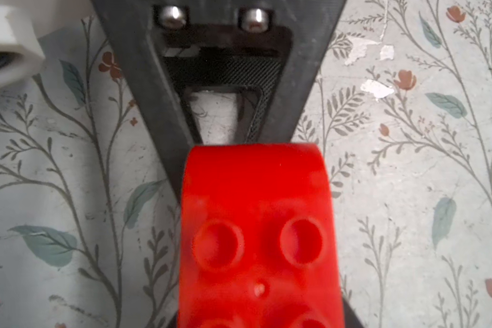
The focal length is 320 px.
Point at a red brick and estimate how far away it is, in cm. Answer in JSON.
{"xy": [258, 264], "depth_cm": 6.5}
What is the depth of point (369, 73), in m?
0.184
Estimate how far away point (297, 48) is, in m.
0.094
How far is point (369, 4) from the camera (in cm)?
19.7
